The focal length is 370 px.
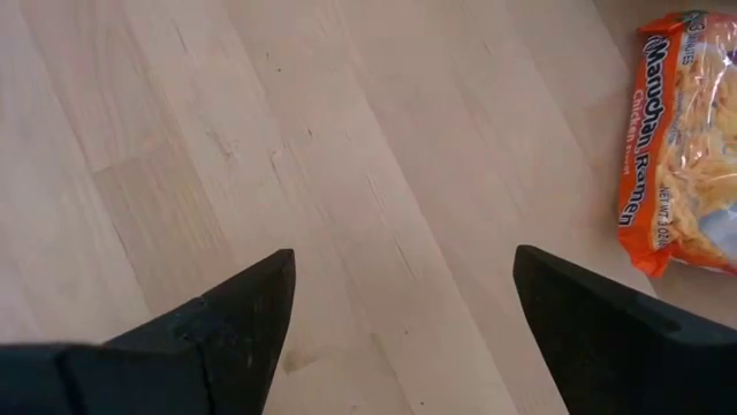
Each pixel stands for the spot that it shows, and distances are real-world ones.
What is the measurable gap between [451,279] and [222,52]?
166mm

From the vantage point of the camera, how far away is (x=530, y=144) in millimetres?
200

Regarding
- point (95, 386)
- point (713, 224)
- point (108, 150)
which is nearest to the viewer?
point (95, 386)

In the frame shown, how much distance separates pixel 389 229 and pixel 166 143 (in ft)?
0.396

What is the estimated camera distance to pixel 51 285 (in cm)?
17.8

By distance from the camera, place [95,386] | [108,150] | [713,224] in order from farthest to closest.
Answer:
[108,150]
[713,224]
[95,386]

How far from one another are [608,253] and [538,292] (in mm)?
132

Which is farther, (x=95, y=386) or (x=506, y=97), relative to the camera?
(x=506, y=97)

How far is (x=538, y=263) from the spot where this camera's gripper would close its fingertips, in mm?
36

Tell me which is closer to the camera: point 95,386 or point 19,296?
point 95,386

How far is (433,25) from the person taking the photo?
0.667 ft

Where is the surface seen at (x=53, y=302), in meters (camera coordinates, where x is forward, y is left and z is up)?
(0.178, 0.150, -0.045)

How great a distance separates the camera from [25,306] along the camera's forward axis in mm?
177

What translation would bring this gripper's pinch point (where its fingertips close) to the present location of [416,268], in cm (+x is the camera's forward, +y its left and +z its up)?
(8.0, -1.4, -1.2)

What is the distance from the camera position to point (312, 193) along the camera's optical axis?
0.190 meters

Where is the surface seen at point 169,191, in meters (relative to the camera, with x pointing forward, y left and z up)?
(0.186, 0.098, 0.008)

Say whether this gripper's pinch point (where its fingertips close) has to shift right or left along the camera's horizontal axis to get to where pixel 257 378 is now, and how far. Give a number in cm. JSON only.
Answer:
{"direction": "left", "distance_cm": 3.4}

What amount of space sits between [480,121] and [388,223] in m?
0.073

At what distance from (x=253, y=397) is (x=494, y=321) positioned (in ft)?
0.465

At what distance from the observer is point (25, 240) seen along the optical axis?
0.180 meters

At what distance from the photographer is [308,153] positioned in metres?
0.192

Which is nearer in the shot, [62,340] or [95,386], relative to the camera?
[95,386]

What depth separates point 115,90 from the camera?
189 mm

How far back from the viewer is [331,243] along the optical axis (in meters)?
0.188

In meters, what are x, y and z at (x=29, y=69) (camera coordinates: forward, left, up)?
(0.188, 0.171, 0.070)

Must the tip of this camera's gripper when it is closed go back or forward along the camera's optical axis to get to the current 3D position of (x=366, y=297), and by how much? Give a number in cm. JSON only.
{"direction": "forward", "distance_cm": 7.7}

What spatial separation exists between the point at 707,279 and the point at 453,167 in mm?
148
